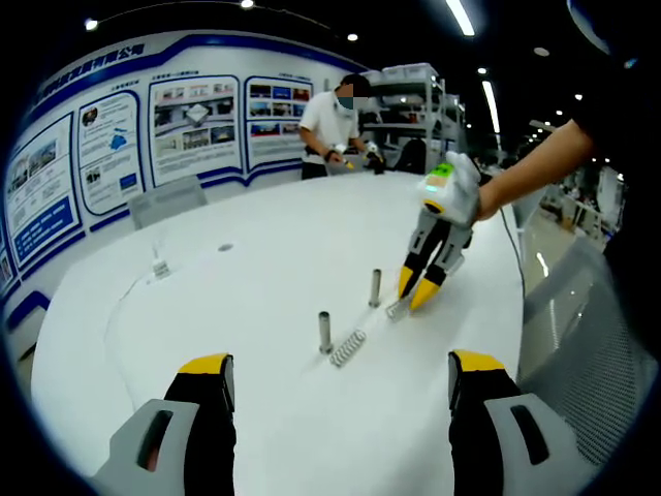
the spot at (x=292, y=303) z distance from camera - 315 millimeters
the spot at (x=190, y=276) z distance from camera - 372 millimeters
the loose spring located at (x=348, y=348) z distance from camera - 237 millimeters
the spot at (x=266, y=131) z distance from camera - 2101 millimeters
